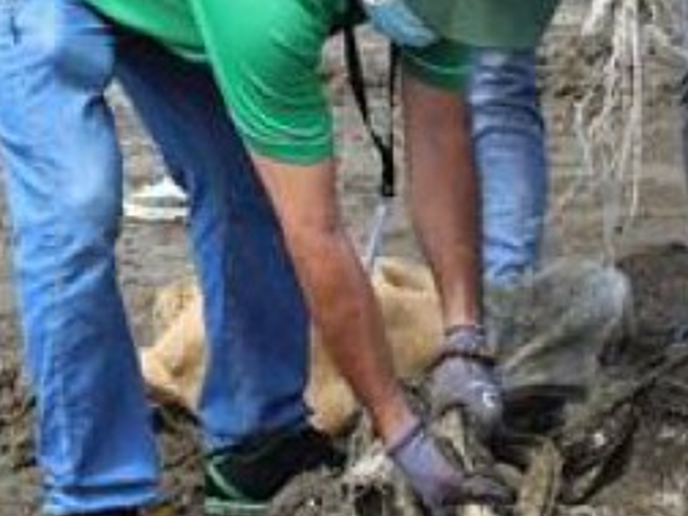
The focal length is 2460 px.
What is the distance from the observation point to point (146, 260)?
20.4 feet

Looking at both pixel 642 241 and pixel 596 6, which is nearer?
pixel 596 6

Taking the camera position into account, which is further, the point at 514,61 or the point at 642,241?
the point at 642,241

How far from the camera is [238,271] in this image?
4548 mm

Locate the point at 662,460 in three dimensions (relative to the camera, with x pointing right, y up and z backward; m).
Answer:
(0.55, -0.35, -4.27)

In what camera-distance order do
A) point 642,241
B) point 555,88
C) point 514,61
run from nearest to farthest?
point 514,61 < point 642,241 < point 555,88

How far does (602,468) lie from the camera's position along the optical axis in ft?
13.9

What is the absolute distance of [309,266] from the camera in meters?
3.78

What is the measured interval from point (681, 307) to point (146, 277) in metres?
1.32

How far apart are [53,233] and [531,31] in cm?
91

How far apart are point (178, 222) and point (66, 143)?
237 centimetres

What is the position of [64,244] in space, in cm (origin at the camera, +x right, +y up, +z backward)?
(-47, 2, -412)

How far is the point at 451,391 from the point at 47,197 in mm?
768

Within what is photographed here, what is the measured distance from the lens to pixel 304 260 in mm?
3788

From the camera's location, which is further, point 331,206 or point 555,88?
point 555,88

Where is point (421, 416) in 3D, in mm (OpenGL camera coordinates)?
(133, -270, -4217)

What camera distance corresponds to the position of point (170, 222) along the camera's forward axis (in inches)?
256

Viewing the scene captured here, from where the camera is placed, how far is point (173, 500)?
187 inches

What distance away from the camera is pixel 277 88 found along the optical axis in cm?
371

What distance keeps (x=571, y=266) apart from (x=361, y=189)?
79.8 inches

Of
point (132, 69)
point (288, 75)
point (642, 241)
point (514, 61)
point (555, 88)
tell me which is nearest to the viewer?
point (288, 75)

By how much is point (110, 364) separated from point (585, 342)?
0.99 m

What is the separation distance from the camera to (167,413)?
509 cm
